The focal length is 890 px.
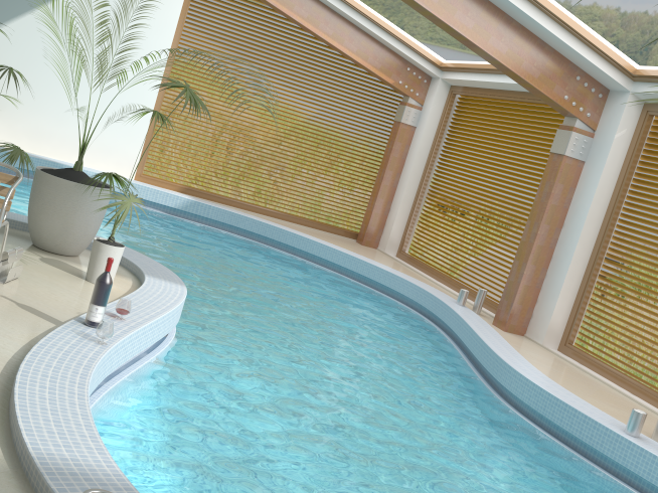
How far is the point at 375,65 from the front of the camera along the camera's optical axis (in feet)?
48.6

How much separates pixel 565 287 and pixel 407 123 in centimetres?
555

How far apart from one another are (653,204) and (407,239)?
5.55 meters

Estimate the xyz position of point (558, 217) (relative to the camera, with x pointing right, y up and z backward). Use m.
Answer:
(2.71, 0.34, -10.67)

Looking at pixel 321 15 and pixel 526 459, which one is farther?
pixel 321 15

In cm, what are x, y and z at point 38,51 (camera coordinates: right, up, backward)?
(-443, 297, -1344)

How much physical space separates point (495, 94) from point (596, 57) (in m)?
3.55

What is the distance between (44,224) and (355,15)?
27.0 ft

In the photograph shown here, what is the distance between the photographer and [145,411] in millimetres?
5231

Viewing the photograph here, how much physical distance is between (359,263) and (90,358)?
821 centimetres

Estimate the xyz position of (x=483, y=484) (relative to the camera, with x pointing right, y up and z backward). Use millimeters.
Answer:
(1002, -1548, -5845)

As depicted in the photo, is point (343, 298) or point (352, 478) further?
point (343, 298)

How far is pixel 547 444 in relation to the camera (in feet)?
24.0

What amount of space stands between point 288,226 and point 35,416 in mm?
10992

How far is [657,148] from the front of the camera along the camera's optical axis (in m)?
10.3

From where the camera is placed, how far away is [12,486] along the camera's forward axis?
3305 millimetres

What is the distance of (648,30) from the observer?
18.3m

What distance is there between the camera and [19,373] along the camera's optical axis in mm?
4231

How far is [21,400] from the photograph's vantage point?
392 centimetres

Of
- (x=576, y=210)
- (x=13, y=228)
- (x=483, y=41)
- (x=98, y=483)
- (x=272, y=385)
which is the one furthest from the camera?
(x=576, y=210)

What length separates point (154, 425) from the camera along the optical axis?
16.6 ft

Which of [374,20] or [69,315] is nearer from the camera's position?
[69,315]

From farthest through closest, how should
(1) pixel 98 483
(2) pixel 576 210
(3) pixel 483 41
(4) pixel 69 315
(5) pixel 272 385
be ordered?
(2) pixel 576 210, (3) pixel 483 41, (5) pixel 272 385, (4) pixel 69 315, (1) pixel 98 483
